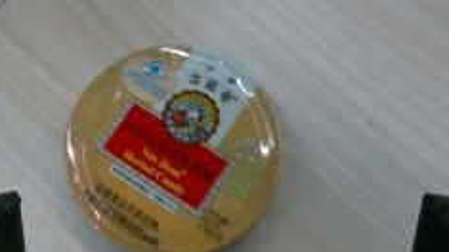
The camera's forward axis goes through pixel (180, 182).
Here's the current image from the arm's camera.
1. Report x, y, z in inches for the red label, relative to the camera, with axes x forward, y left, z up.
[5.4, 0.0, 0.2]
